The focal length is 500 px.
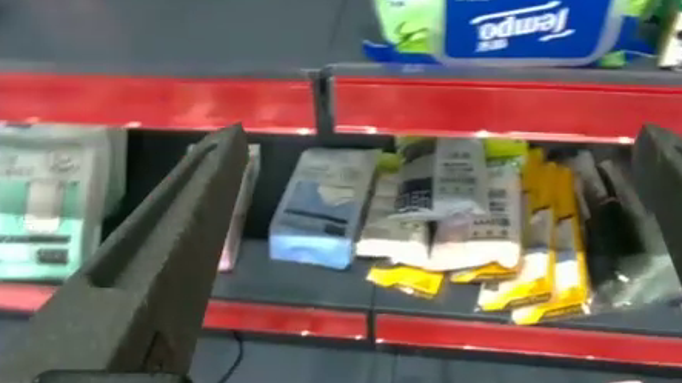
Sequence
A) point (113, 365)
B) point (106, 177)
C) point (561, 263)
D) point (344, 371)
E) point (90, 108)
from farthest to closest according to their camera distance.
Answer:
point (344, 371), point (106, 177), point (561, 263), point (90, 108), point (113, 365)

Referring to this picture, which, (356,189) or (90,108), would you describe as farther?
(356,189)

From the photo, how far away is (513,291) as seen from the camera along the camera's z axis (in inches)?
25.57

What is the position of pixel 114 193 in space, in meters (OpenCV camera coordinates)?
(-0.358, 0.000, 0.861)

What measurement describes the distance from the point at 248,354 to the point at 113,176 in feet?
1.556

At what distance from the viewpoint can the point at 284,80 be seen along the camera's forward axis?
0.361m

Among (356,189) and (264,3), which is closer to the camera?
(264,3)

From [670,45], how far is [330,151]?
568 millimetres

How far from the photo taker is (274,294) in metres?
0.741

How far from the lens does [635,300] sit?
641mm

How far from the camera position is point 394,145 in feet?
2.683

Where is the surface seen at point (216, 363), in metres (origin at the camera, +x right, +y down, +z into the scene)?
(-0.251, 0.352, 1.104)

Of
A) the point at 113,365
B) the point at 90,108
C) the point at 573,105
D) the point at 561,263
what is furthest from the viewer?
the point at 561,263

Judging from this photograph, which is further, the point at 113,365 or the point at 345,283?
the point at 345,283

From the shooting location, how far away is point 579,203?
2.284ft

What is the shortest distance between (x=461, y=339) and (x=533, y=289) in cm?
12.2

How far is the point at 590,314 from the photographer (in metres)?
0.623

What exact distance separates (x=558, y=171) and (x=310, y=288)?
0.396 meters

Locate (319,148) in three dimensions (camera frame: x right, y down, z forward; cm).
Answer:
(-3.2, -6.9, 81.4)

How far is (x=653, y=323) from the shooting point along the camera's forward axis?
63.4 cm

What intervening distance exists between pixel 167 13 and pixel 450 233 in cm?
45.2

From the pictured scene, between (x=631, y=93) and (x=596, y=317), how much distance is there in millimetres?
440

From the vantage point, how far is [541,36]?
0.279 m
